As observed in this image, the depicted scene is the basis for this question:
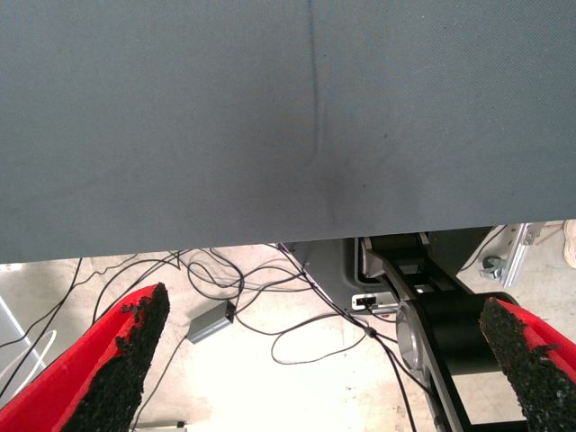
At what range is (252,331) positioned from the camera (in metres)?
1.43

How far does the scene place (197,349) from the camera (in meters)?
1.47

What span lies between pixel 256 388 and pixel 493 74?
1663 millimetres

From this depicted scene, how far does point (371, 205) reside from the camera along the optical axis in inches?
10.09

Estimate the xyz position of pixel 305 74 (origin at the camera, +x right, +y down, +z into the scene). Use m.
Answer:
(0.007, -0.088, 0.210)

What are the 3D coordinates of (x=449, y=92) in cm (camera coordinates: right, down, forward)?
(9.8, -8.1, 22.0)

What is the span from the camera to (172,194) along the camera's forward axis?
0.24 m

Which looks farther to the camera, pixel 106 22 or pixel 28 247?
pixel 28 247

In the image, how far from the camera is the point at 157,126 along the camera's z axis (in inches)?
8.69

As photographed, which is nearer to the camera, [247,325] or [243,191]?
[243,191]

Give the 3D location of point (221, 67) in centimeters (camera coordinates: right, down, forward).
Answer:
(-4.3, -9.0, 20.6)

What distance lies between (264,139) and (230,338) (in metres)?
1.36

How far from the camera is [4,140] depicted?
0.726 feet

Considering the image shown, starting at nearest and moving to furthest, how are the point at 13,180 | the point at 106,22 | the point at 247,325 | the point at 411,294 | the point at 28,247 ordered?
the point at 106,22 < the point at 13,180 < the point at 28,247 < the point at 411,294 < the point at 247,325

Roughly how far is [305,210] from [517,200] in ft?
0.52

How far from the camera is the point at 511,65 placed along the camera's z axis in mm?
214

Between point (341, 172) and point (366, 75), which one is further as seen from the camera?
point (341, 172)

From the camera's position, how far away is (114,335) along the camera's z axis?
75 millimetres

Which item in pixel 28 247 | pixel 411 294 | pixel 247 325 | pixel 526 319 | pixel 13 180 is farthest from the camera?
pixel 247 325

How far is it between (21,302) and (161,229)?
142.2 centimetres

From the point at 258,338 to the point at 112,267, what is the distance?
63.2cm

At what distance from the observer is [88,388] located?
0.06m

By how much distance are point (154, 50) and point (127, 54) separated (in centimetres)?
1.6
